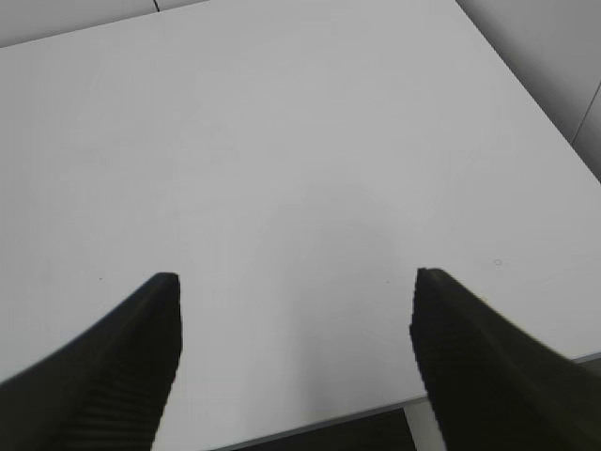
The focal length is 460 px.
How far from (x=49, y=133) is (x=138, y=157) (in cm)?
12.4

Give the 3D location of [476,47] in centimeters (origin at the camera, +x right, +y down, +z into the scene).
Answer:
(20.4, -18.9, 54.5)

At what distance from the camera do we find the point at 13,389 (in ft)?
0.23

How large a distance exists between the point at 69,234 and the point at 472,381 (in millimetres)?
432

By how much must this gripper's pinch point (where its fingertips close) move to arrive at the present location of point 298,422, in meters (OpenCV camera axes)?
(-0.002, 0.122, 0.199)

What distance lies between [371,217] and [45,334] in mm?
290

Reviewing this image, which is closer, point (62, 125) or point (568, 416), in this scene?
point (568, 416)

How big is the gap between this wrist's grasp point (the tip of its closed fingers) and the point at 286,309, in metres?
0.26

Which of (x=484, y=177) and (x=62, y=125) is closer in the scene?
(x=484, y=177)

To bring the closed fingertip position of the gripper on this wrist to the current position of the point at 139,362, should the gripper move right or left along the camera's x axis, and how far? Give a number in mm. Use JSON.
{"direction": "left", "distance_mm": 31}

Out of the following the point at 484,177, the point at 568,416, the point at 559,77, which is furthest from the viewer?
the point at 559,77

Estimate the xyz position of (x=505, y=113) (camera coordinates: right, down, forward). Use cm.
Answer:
(20.8, -9.8, 47.6)

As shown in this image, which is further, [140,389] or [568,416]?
[140,389]

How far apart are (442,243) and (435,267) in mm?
24

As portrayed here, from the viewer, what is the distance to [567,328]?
0.34 m

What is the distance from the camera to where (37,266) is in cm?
42.0

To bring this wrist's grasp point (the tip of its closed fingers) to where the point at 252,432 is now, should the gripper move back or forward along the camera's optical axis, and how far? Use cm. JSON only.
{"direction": "forward", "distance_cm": 19.8}

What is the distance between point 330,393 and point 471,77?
0.37 m

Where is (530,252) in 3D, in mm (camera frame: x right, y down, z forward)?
(186, 36, 379)

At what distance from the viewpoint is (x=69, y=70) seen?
599 mm

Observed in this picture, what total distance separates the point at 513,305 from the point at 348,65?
12.99 inches

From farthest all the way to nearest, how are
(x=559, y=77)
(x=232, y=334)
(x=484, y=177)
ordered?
(x=559, y=77) → (x=484, y=177) → (x=232, y=334)

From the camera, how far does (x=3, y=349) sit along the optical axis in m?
0.37

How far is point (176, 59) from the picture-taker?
59.1 centimetres

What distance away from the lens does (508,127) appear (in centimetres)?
46.4

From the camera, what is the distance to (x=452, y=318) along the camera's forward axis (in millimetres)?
95

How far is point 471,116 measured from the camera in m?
0.48
